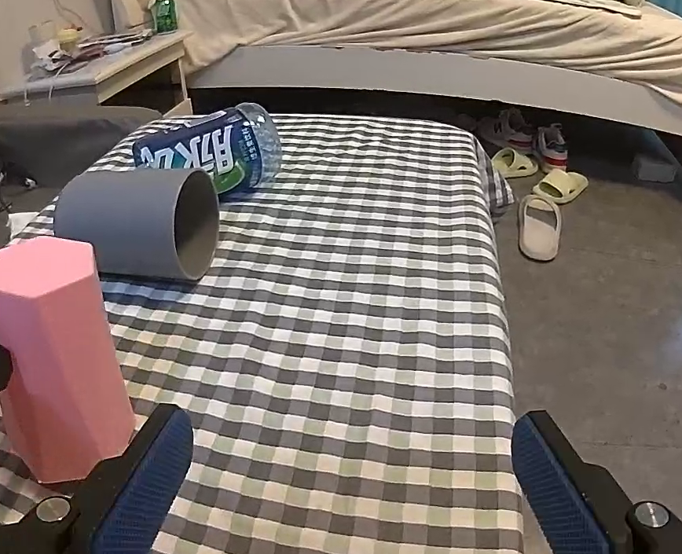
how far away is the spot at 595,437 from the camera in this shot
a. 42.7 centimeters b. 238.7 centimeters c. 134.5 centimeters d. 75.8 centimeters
d
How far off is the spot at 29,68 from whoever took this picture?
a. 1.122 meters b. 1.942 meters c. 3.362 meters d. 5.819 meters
a
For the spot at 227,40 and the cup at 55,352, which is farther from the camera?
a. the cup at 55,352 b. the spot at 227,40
b
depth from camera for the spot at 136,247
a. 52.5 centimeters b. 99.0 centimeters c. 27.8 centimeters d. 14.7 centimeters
c
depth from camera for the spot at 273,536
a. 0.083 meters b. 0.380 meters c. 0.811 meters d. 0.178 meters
d
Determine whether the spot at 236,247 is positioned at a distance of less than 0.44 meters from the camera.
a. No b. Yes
b
